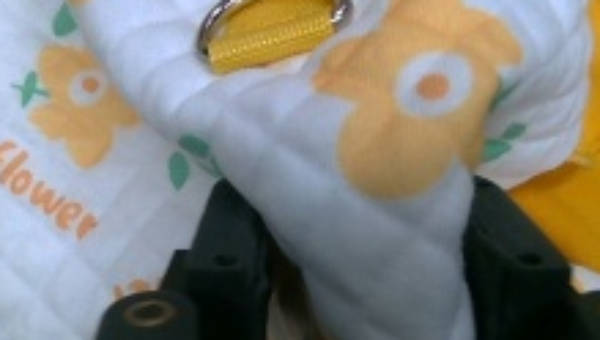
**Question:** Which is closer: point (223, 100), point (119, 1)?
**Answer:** point (223, 100)

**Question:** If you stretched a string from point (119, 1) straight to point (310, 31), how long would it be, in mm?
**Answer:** approximately 34 mm

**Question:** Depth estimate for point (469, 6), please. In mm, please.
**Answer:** approximately 77 mm

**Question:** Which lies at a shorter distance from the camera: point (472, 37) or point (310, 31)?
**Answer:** point (472, 37)

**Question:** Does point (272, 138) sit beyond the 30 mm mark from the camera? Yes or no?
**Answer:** yes

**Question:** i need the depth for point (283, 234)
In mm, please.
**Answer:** approximately 68 mm

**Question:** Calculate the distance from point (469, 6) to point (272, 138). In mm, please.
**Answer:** approximately 31 mm

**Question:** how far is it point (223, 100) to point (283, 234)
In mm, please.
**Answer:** approximately 21 mm

